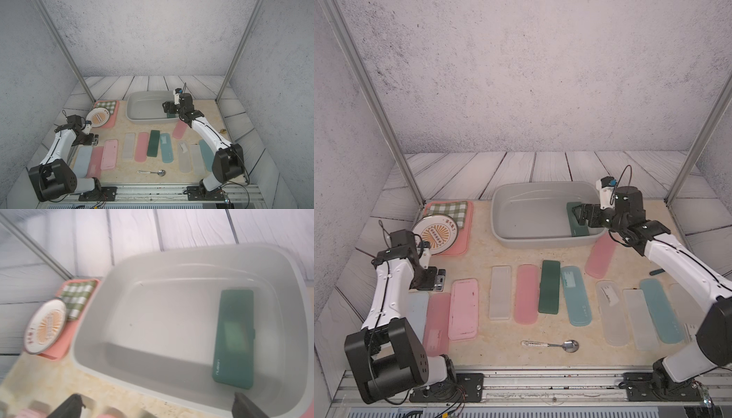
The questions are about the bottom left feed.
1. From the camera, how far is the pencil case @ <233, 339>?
31.4 cm.
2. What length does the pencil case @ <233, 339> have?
19.2 cm.
